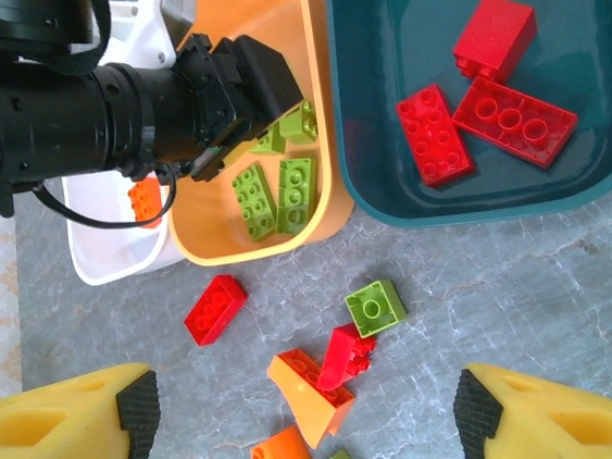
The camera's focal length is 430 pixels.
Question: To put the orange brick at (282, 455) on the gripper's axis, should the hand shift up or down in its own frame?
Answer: down

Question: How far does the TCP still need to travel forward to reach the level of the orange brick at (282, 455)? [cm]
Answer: approximately 15.4 centimetres

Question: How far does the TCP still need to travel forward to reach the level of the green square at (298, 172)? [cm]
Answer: approximately 26.6 centimetres

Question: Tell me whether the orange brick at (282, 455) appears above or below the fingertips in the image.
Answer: below

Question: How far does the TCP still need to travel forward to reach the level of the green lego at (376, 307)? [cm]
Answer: approximately 18.4 centimetres

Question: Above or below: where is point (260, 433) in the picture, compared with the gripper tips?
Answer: below

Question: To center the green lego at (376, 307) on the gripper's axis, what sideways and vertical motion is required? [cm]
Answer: right 5.2 centimetres; down 11.9 centimetres

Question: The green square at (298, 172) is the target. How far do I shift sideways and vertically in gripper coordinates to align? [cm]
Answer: left 0.6 centimetres; down 4.4 centimetres

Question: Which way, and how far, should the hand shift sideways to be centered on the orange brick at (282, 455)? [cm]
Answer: left 1.8 centimetres

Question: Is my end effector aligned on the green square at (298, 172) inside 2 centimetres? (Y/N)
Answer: N

